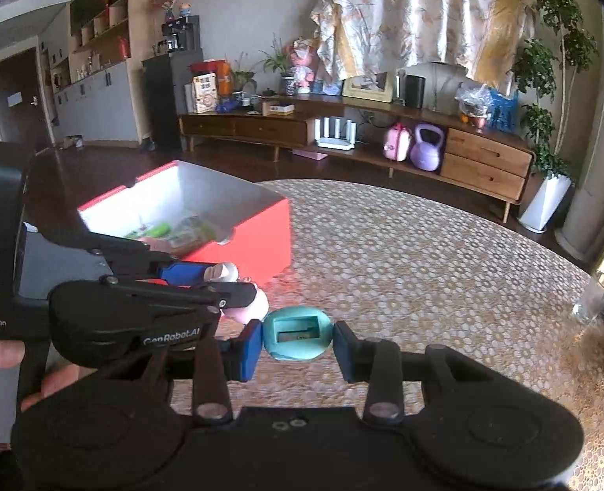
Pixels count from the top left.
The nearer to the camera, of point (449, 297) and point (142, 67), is point (449, 297).
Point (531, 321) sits 0.32 metres from the camera.
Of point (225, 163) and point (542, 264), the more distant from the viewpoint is point (225, 163).
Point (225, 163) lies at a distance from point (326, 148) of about 0.75 metres.
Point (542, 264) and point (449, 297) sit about 0.26 metres from each other.
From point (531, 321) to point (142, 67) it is 3.22 metres.
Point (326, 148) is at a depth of 1.79 metres.
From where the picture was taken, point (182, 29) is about 1.82 metres away.
